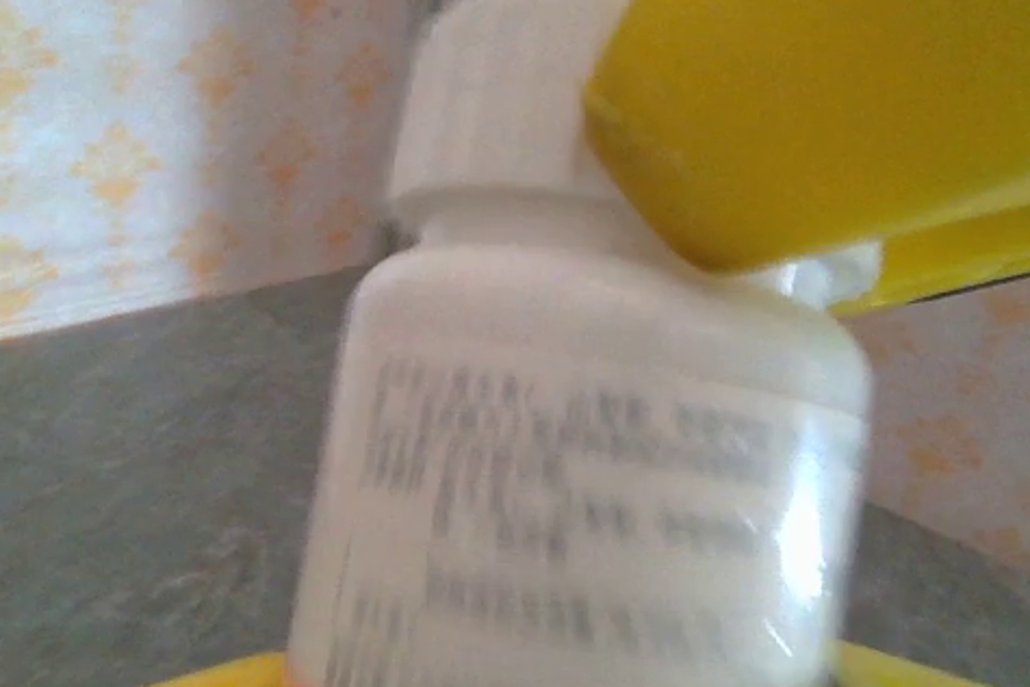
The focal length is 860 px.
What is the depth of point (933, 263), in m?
0.084
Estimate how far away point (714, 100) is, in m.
0.054
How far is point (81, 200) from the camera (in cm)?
50.8
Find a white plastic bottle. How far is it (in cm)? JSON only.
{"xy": [586, 501], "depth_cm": 5.7}
